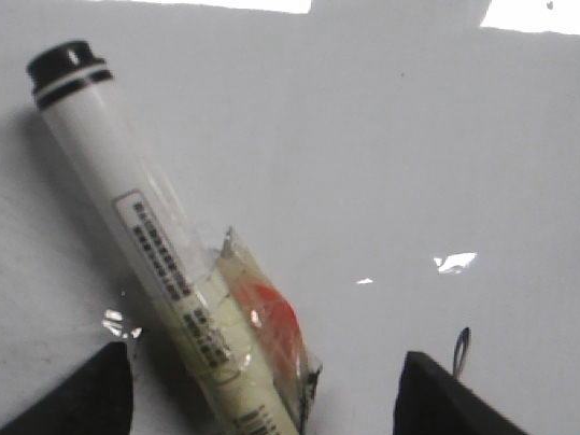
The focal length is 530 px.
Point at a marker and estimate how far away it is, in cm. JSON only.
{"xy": [79, 101], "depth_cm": 9.4}
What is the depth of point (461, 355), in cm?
15.8
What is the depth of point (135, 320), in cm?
11.8
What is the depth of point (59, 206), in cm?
11.0
